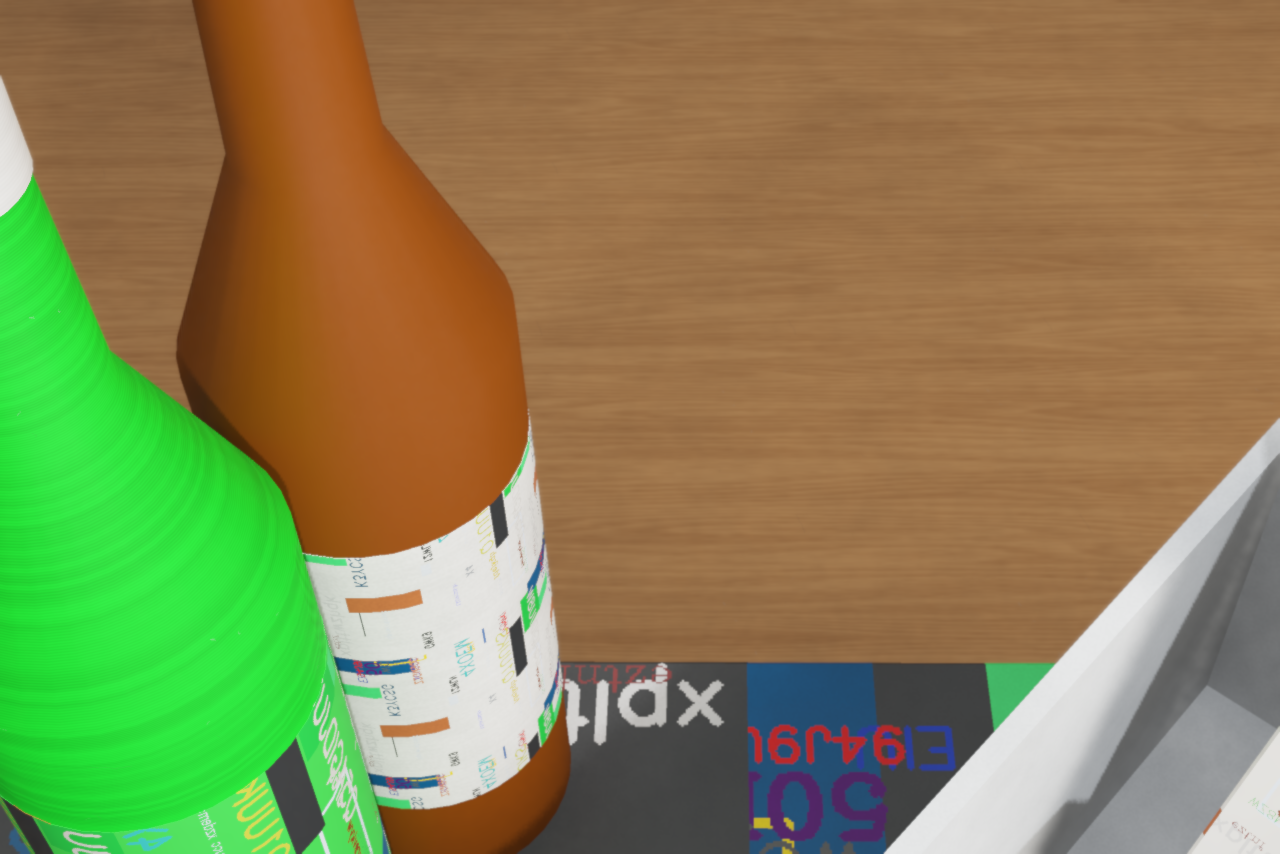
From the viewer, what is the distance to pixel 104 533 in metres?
0.302

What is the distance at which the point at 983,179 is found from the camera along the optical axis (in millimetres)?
1726

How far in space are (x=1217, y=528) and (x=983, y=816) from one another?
97 mm

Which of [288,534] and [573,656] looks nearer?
[288,534]

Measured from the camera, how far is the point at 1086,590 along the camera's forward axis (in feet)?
4.521

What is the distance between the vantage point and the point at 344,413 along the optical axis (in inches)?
14.02

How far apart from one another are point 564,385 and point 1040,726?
118.1 cm

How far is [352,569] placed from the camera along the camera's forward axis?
1.276 ft

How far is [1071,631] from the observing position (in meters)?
1.352

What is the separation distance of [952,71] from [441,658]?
154.5 centimetres

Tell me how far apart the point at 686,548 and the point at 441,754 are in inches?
38.49

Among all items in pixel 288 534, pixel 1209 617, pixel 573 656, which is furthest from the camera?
pixel 573 656

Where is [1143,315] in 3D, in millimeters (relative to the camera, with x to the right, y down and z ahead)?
(465, -103, 1587)

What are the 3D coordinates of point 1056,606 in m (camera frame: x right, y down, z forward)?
(0.332, 0.143, 1.368)

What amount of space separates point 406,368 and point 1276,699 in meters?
0.297

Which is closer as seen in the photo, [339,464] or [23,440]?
[23,440]

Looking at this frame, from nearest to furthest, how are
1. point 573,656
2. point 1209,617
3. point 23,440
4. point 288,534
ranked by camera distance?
point 23,440, point 288,534, point 1209,617, point 573,656

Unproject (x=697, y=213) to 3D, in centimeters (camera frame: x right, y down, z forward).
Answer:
(5.7, -21.2, 170.7)

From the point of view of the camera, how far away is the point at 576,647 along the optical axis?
135.9cm

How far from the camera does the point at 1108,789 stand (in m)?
0.490

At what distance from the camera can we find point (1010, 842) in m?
0.426

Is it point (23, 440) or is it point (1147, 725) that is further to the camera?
point (1147, 725)

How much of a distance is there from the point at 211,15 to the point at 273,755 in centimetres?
14.6
